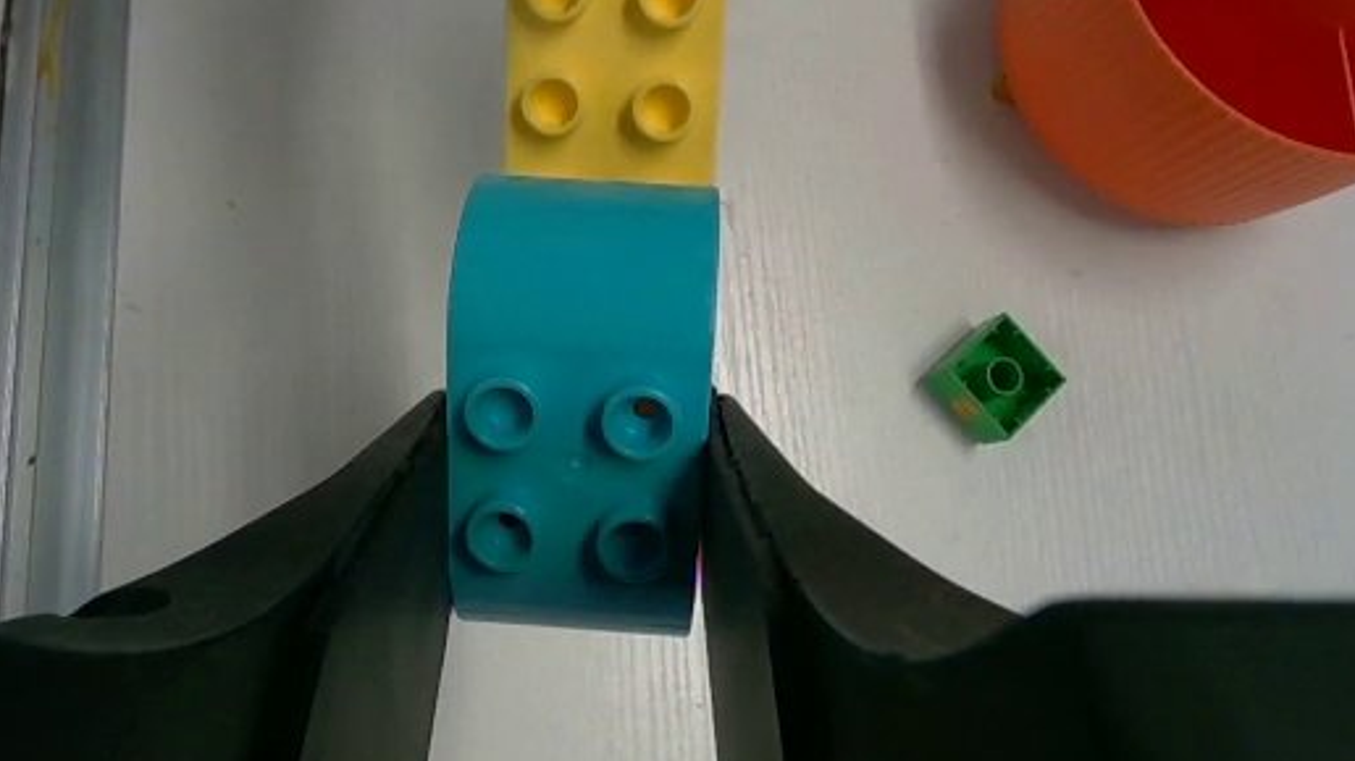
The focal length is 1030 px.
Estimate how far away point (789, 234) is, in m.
0.374
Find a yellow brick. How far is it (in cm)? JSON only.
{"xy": [615, 14], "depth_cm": 14.5}
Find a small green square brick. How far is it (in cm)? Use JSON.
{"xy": [996, 379], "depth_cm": 36.2}
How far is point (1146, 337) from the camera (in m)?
0.385
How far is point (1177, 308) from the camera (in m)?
0.390
